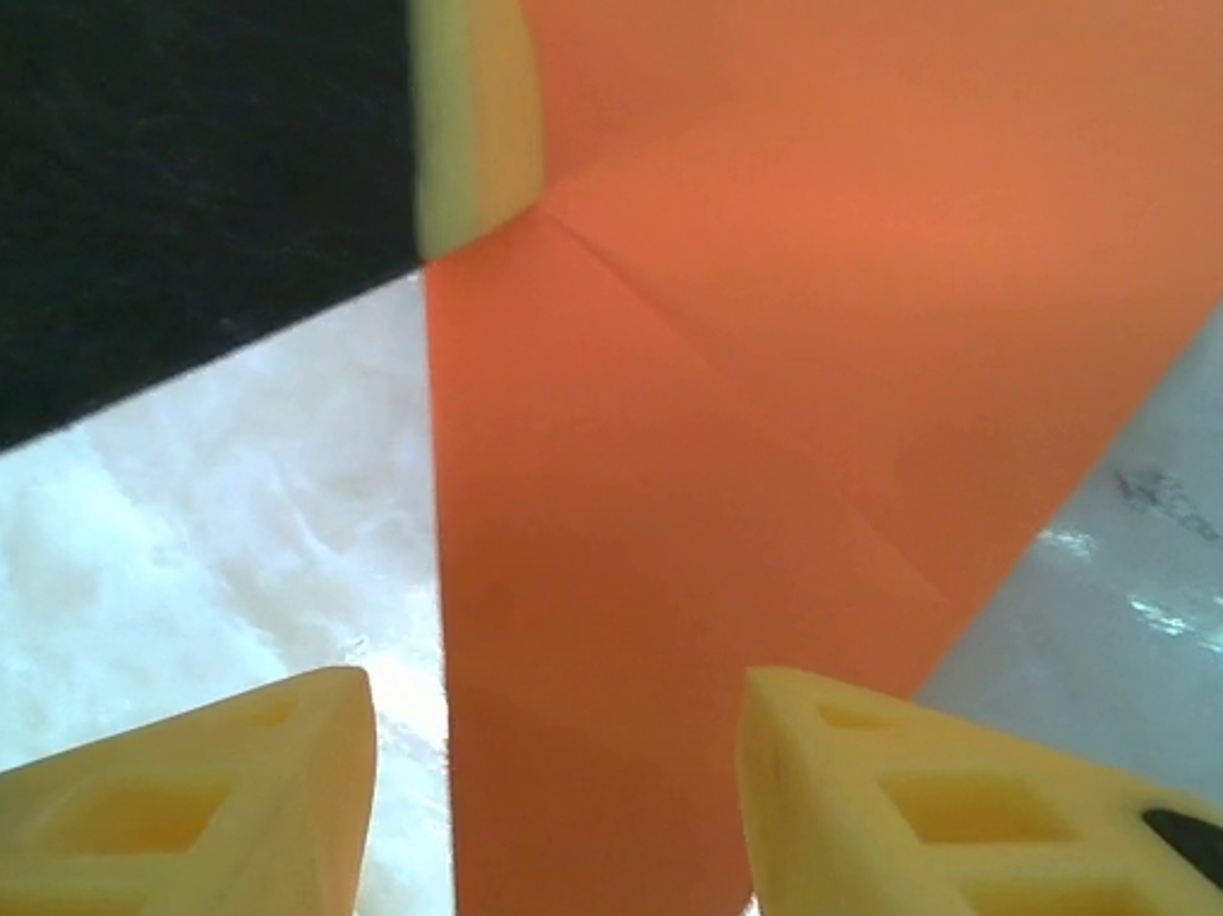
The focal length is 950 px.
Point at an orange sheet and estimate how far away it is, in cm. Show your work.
Position in the image: (931, 63)
Endpoints: (432, 345), (1185, 345)
Apparent size = 1185 - 432 = 753 px
Physical size ≈ 11.2 cm
Depth = focal length × physical size / apparent size = 950 × 11.2 / 753 = 14.1 cm
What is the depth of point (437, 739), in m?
0.155
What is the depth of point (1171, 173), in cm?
13.0
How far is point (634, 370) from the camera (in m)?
0.149
